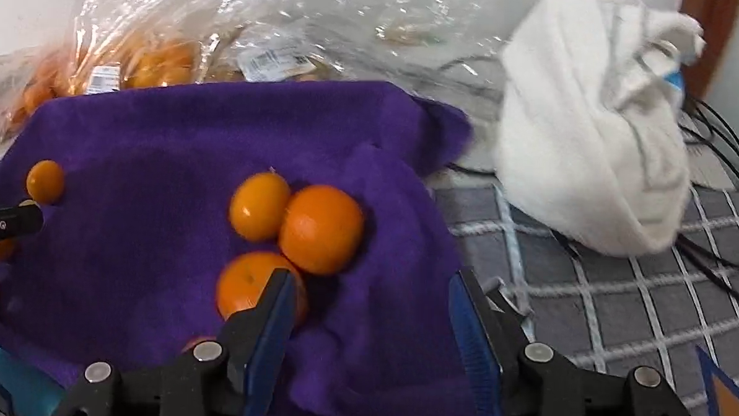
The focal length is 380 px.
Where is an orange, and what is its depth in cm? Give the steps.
Position in the image: (256, 211)
Edge pixels: (248, 239), (268, 172)
Size in pixels = sqrt((268 - 248)^2 + (239 - 172)^2) = 70 px
Physical size: about 3.7 cm
Distance = focal length * physical size / size in pixels = 380 * 3.7 / 70 = 20.1 cm
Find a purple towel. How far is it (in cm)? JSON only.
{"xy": [115, 281], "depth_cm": 18.2}
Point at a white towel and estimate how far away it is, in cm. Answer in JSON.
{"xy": [590, 150], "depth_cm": 16.3}
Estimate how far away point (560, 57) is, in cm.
18.7
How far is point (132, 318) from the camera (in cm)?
16.8
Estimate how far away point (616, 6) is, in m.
0.188
